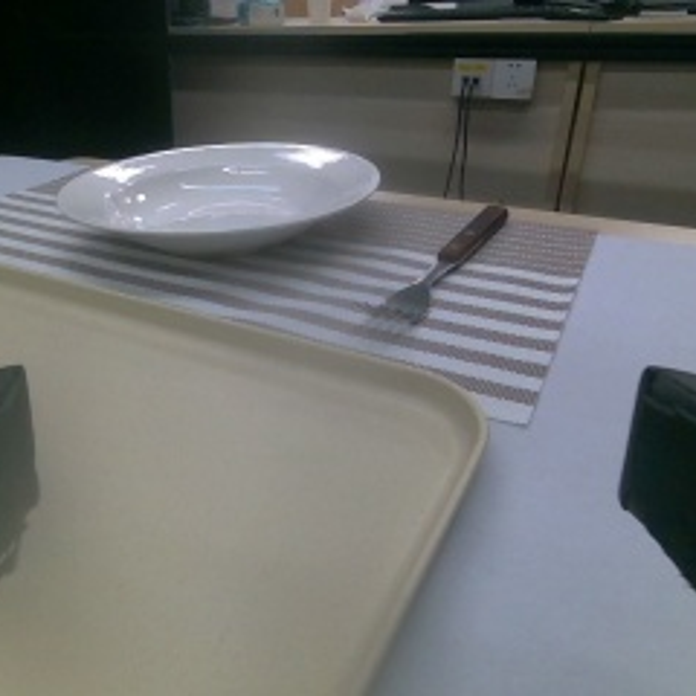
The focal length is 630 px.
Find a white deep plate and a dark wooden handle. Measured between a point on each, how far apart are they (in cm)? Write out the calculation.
White deep plate: pixel (221, 198), depth ≈ 47.7 cm
Dark wooden handle: pixel (485, 224), depth ≈ 39.7 cm
Gap in the image plane ≈ 17.6 cm
Depth gap = 47.7 − 39.7 = 8.0 cm
Total distance = √(gap in the image plane² + depth gap²) = √(17.6² + 8.0²) = 19.3 cm
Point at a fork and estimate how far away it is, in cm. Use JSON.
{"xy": [407, 303], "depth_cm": 32.3}
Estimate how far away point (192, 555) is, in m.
0.181
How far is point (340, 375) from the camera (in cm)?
25.8
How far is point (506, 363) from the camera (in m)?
0.271
